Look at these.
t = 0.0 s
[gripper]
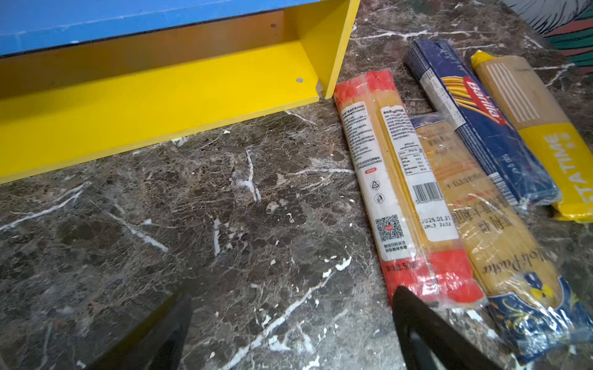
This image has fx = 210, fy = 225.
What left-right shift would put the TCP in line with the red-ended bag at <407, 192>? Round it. 13cm to the right.
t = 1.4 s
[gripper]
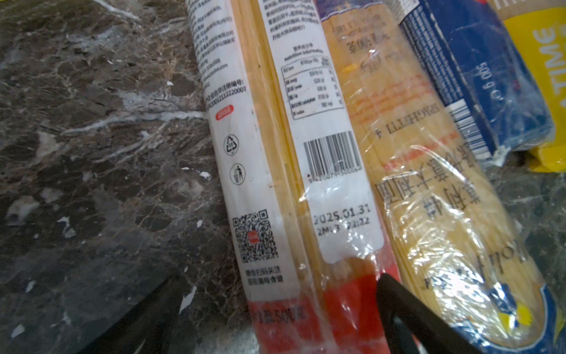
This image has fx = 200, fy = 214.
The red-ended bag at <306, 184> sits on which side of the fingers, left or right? Right.
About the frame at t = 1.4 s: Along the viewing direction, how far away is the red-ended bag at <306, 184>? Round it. 10cm.
